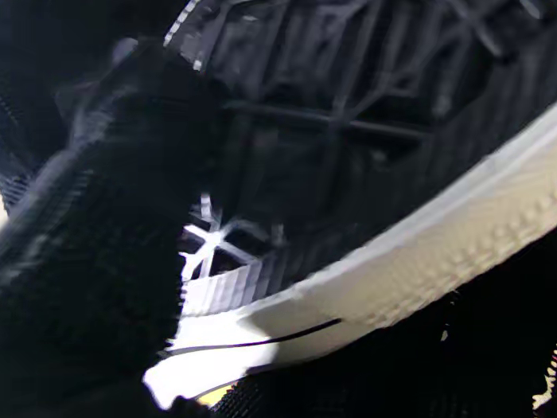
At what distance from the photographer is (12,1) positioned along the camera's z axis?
0.13 metres

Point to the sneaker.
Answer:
[438, 90]

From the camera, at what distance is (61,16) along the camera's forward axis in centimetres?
12.9

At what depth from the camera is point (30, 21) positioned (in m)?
0.13

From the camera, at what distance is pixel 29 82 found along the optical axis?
0.13 metres

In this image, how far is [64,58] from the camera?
0.432ft
